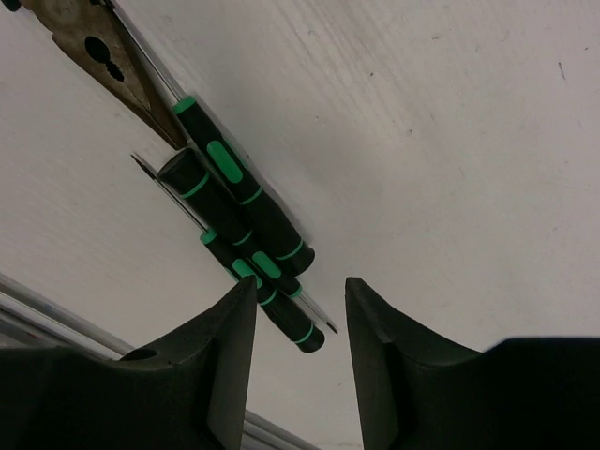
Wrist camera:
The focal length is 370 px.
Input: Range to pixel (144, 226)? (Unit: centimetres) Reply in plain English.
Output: Relative to the camera, pixel (144, 226) sits at a depth of 17.8 cm.
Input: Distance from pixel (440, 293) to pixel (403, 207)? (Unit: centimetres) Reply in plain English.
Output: Measured point to point, pixel (403, 207) and pixel (440, 293) are 7.4 cm apart.
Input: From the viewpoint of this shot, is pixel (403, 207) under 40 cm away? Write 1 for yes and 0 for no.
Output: 1
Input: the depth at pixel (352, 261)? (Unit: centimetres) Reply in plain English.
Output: From where the picture was taken, pixel (352, 261) is about 21.0 cm away.
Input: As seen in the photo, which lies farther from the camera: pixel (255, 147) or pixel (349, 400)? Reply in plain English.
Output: Of pixel (255, 147) and pixel (349, 400), the one with the larger depth is pixel (349, 400).
